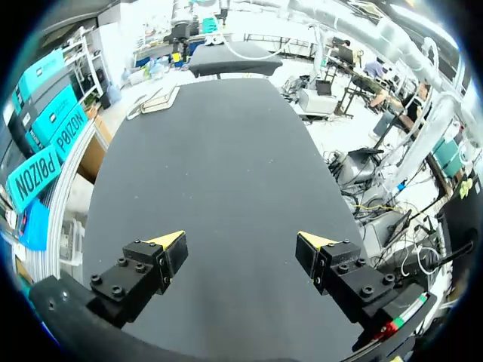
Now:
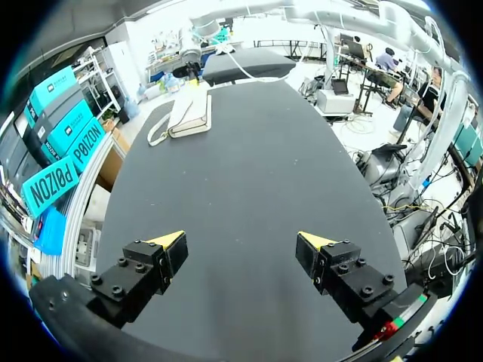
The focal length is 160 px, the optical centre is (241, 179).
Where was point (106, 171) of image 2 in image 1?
[86, 160]
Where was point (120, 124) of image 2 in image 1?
[101, 110]
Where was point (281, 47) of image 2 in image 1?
[270, 43]
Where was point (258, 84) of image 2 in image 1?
[244, 81]
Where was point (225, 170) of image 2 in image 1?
[207, 167]
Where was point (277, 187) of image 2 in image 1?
[254, 186]
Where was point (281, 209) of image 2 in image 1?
[257, 206]
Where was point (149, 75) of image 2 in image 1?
[135, 59]
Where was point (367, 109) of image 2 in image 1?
[349, 112]
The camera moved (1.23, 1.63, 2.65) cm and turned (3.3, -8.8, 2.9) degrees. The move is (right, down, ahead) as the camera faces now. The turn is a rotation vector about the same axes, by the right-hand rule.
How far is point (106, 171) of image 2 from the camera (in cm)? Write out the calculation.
In image 1: (86, 160)
Lens distortion: too large to triangulate
Depth by eye ≈ 87.8 cm
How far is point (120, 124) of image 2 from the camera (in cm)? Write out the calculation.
In image 1: (101, 110)
Lens distortion: too large to triangulate
Depth by eye ≈ 276.2 cm
